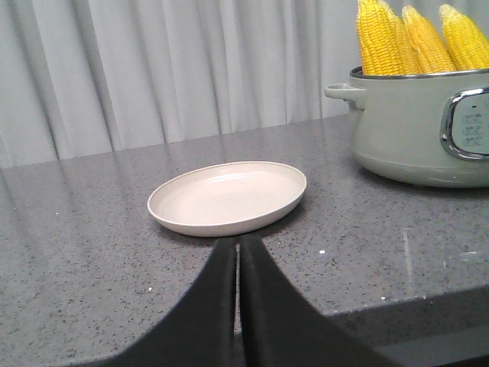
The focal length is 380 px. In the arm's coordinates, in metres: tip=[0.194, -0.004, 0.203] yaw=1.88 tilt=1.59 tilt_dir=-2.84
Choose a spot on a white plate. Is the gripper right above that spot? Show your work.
White plate: at (228, 199)
Spot straight below the gripper: below the picture
Error right in the picture ≈ -0.023 m
Error up in the picture ≈ 0.349 m
Picture right, in the arm's axes = (cos(yaw), sin(yaw)) = (cos(1.88), sin(1.88)) = (-0.304, 0.953)
Picture up, in the arm's axes = (-sin(yaw), cos(yaw)) = (-0.953, -0.304)
Move = error right × picture right + error up × picture up = -0.023 × (-0.304, 0.953) + 0.349 × (-0.953, -0.304) = (-0.326, -0.128) m
New position = tip + move = (0.194, -0.004) + (-0.326, -0.128) = (-0.132, -0.132) m
Length of the move = √((-0.326)² + (-0.128)²) = 0.350 m
Lined up (within 0.02 m)? 0.350 ≥ 0.02, so no
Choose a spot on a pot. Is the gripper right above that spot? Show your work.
Pot: at (422, 128)
Spot straight below the gripper: below the picture
Error right in the picture ≈ 0.198 m
Error up in the picture ≈ 0.292 m
Picture right, in the arm's axes = (cos(yaw), sin(yaw)) = (cos(1.88), sin(1.88)) = (-0.304, 0.953)
Picture up, in the arm's axes = (-sin(yaw), cos(yaw)) = (-0.953, -0.304)
Move = error right × picture right + error up × picture up = 0.198 × (-0.304, 0.953) + 0.292 × (-0.953, -0.304) = (-0.338, 0.100) m
New position = tip + move = (0.194, -0.004) + (-0.338, 0.100) = (-0.144, 0.096) m
Length of the move = √((-0.338)² + 0.100²) = 0.352 m
Lined up (within 0.02 m)? 0.352 ≥ 0.02, so no
